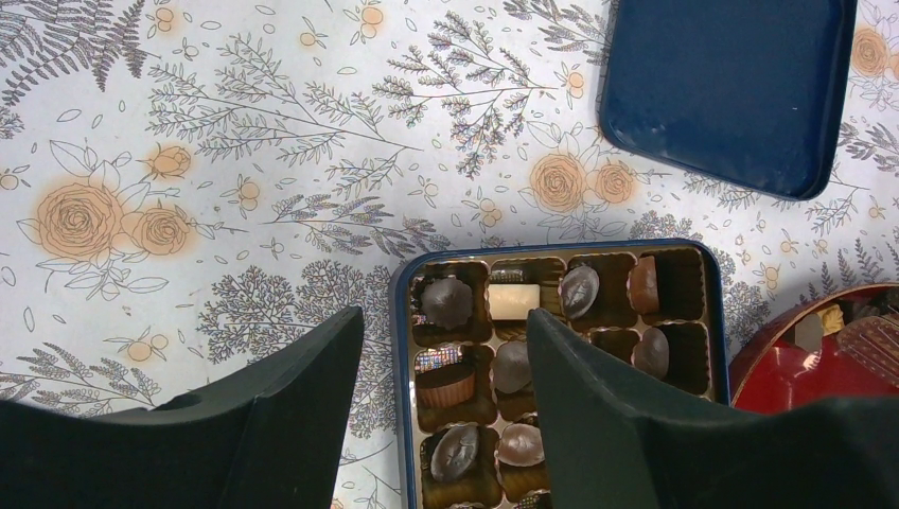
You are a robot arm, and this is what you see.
If the blue-rimmed box at column 494, row 487 were picked up and set down at the blue lid, it would have traveled across the image to the right.
the on-screen vertical direction for getting the blue-rimmed box at column 494, row 487 to the blue lid is up
